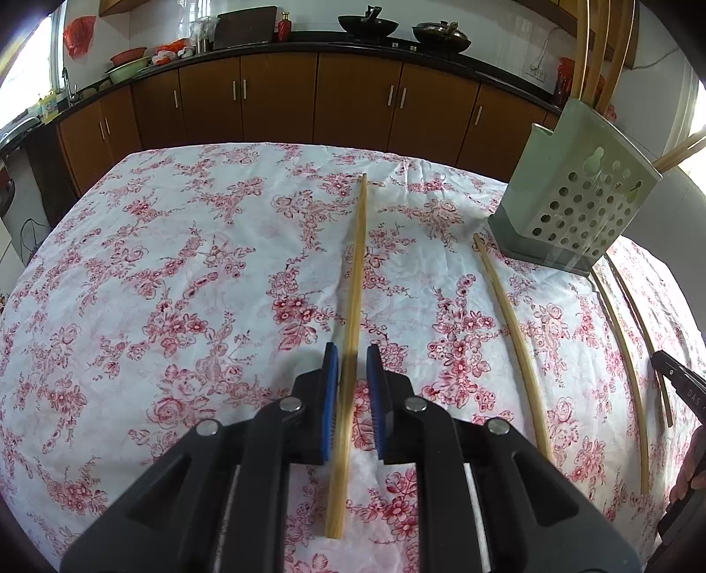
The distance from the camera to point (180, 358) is 11.4 cm.
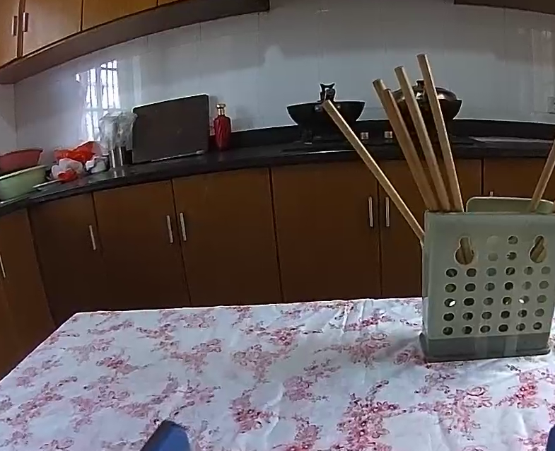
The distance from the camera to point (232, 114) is 206.9 cm.
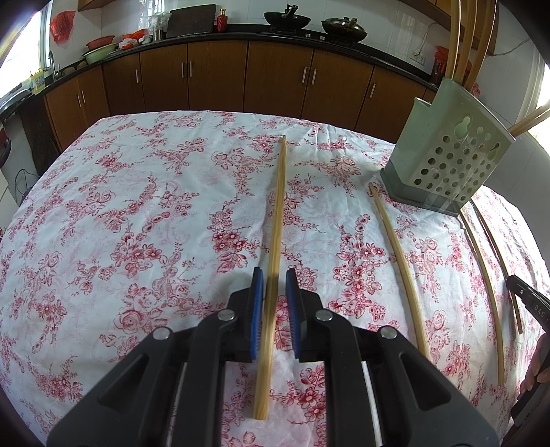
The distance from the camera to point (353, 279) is 13.4 cm.
